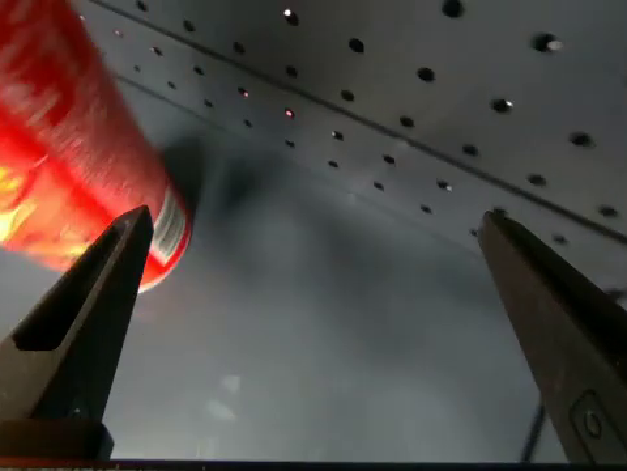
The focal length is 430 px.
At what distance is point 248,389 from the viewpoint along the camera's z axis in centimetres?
19.2

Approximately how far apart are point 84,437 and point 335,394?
14.6cm

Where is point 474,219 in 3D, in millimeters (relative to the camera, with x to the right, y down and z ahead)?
(71, -7, 194)

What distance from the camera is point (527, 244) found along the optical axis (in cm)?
10.5

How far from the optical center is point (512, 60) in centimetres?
12.3

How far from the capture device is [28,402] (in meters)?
0.062

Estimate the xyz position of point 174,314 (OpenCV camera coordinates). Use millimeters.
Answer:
(-67, 38, 203)

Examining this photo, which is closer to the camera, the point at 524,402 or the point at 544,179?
the point at 544,179

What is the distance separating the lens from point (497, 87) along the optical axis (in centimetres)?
13.3

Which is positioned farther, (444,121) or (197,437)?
(197,437)

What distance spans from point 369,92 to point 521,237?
8.4cm

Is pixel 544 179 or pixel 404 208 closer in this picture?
pixel 544 179

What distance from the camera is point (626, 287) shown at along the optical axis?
18.1 centimetres

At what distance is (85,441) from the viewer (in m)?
0.059

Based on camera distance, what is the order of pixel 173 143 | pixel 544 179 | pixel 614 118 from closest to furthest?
pixel 614 118 < pixel 544 179 < pixel 173 143

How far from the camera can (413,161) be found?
0.183 meters

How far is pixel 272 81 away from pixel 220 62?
30 millimetres

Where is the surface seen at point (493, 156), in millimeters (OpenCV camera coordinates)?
(64, -28, 158)

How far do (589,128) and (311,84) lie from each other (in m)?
0.099

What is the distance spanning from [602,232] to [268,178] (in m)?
0.149

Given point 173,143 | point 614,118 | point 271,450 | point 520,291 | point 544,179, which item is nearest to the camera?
point 520,291

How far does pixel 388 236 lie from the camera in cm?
22.0

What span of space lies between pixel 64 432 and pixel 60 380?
1.2cm
